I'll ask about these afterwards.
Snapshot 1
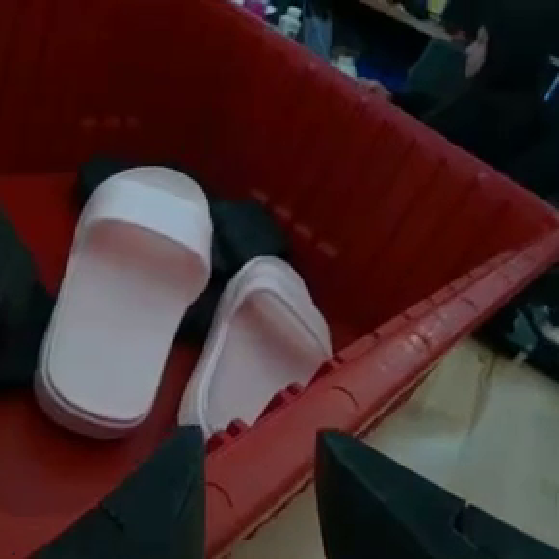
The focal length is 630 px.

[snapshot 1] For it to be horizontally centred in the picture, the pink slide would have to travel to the right.
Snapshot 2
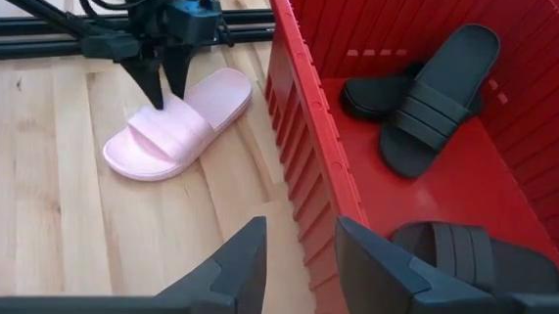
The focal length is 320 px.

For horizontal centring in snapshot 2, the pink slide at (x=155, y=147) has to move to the right.
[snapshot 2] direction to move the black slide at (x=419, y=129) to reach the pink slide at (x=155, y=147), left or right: left
